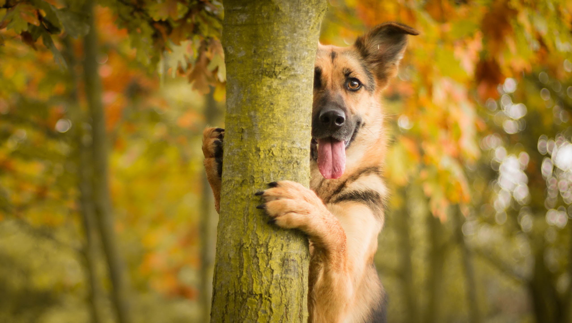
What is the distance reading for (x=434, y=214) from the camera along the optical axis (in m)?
6.27

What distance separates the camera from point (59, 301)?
540 inches

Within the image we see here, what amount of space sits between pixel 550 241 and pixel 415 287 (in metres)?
7.40

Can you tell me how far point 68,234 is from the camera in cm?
1122

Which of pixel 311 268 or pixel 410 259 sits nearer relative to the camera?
pixel 311 268

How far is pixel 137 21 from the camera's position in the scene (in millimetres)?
2479

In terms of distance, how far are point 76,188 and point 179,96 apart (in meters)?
4.63

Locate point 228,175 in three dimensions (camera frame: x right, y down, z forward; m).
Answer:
(-0.24, 0.06, 1.61)

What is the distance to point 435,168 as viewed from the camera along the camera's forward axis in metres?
5.62

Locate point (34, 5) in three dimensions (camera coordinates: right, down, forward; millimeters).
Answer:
(-1365, -846, 2059)

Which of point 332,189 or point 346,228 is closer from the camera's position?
point 346,228

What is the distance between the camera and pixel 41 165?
382 inches

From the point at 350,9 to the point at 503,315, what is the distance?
52.1 feet

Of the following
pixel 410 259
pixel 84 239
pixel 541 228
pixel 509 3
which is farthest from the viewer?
pixel 410 259

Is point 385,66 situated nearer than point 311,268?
No

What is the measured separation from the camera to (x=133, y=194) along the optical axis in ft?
37.4

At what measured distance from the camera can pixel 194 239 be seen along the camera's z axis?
15.3 metres

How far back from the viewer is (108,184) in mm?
6129

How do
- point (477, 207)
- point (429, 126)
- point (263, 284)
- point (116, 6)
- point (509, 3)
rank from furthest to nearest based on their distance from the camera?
1. point (477, 207)
2. point (429, 126)
3. point (509, 3)
4. point (116, 6)
5. point (263, 284)

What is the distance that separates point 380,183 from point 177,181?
9600mm

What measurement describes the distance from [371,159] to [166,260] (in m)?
13.4

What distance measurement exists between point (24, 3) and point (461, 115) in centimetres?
483

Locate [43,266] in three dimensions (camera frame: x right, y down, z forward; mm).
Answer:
(-6089, 2647, 9531)
